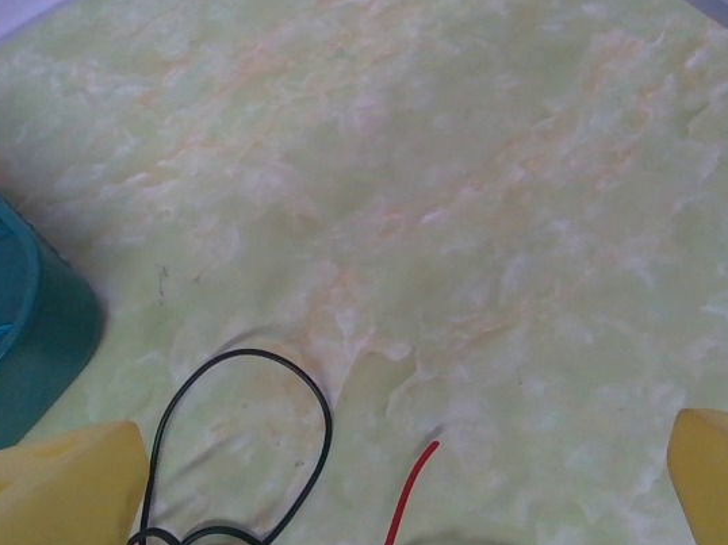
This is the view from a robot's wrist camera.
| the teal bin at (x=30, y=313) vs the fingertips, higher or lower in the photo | higher |
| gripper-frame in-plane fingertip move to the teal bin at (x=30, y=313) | 17 cm to the left / 6 cm down |
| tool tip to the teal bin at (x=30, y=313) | 23 cm |
